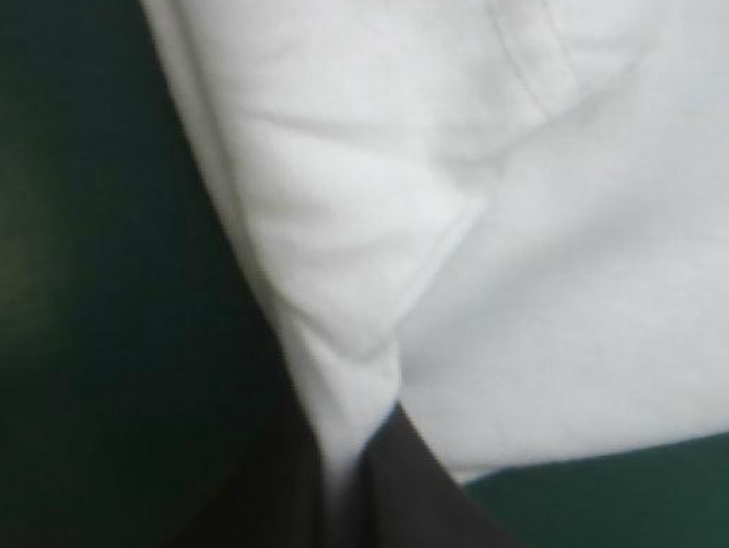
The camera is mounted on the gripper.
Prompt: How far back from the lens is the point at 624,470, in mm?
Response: 128 mm, roughly.

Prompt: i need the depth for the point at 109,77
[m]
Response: 0.096 m, roughly.

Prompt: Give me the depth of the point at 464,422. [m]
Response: Approximately 0.120 m.

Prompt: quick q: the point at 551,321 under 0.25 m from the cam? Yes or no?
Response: yes

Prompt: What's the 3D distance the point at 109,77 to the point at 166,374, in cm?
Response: Around 4.5 cm, point to point.

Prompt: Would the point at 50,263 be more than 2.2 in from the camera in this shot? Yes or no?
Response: yes

